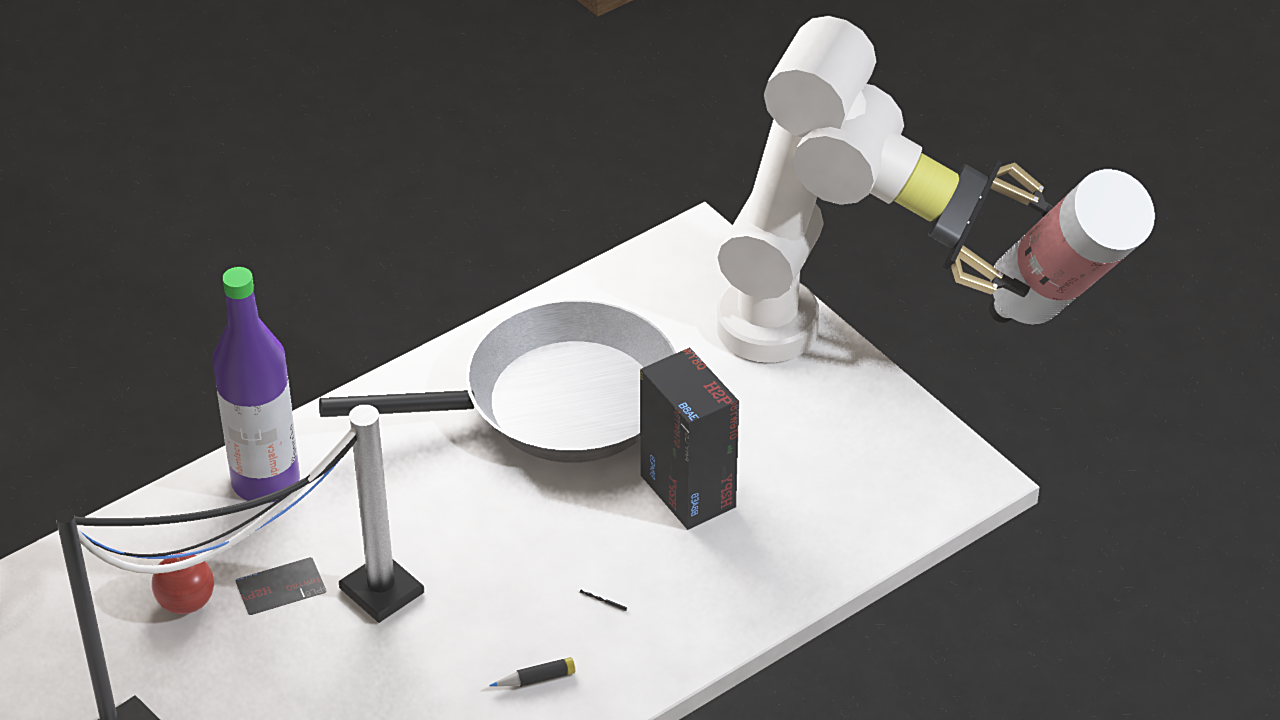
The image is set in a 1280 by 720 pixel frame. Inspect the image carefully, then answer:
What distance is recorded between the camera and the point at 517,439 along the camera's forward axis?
3084 millimetres

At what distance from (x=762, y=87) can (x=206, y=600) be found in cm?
219.7

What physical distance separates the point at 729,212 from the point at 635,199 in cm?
15.9

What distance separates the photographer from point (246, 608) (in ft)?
9.745

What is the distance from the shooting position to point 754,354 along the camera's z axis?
10.570 feet

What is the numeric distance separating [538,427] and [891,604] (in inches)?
42.04

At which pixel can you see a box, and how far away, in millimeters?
(688, 437), 2947 millimeters

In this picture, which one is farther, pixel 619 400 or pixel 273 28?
pixel 273 28

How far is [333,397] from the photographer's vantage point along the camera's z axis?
121.80 inches

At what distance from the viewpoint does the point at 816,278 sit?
4.563 m

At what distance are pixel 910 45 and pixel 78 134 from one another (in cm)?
145.9

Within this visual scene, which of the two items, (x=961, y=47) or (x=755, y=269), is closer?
(x=755, y=269)

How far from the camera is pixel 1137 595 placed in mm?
4080

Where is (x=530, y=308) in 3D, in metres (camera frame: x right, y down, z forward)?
(-0.125, -0.059, 3.233)

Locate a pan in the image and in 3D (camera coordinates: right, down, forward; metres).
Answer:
[548, 380], at (-0.104, 0.023, 3.207)

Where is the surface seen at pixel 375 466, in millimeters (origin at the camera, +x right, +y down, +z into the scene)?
(-266, 107, 2836)

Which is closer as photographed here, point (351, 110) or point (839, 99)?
point (839, 99)

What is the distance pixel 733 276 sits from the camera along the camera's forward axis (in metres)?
3.166

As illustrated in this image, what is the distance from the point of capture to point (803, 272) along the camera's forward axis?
4574 millimetres
